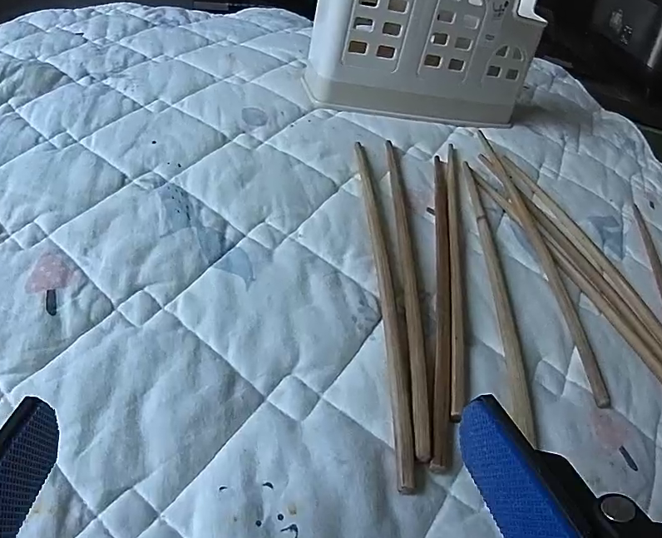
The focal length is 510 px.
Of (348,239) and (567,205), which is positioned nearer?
(348,239)

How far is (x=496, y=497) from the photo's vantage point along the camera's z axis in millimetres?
95

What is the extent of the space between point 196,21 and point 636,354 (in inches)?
20.45

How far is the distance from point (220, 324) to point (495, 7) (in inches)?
12.54

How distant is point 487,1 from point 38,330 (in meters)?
0.372

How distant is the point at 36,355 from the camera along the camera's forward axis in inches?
7.05

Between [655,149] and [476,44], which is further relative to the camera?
[655,149]

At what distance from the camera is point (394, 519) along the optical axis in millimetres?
165

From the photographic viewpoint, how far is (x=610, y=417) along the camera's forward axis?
0.219m

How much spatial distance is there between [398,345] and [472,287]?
7.0 cm

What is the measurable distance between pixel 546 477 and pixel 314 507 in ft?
0.339

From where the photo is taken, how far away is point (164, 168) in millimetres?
288

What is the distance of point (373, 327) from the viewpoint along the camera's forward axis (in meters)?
0.230

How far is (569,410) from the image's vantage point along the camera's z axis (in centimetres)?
21.7

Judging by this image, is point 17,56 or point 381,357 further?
point 17,56

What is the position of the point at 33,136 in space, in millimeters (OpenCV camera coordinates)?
(-193, -87, 288)

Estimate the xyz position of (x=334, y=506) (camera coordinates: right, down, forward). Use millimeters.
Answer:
(3, 82, 165)

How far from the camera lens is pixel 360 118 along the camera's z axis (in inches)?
15.15

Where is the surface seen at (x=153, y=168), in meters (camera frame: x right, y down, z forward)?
(-0.104, -0.060, 0.287)

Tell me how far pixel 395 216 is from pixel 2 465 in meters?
0.248

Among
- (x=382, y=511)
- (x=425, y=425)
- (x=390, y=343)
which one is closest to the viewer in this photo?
(x=382, y=511)

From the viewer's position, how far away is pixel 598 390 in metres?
0.226

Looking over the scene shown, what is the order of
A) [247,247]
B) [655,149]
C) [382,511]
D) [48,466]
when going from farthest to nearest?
[655,149] → [247,247] → [382,511] → [48,466]
